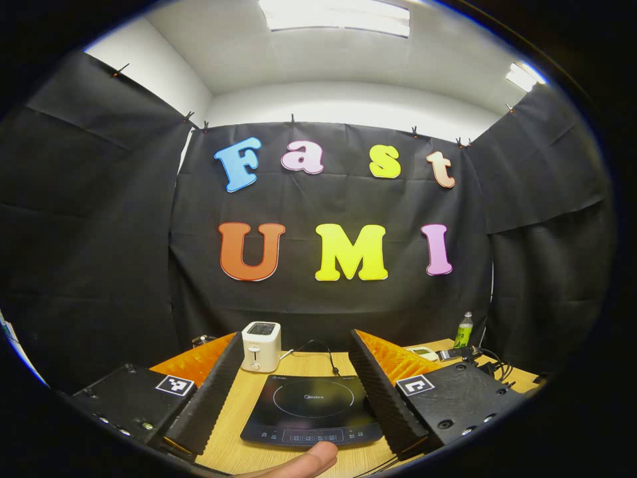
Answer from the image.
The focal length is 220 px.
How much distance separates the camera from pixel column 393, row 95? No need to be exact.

Its depth is about 1.86 m.

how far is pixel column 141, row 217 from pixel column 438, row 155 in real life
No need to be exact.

Roughly 1.69 m in a straight line.

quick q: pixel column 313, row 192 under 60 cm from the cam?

no

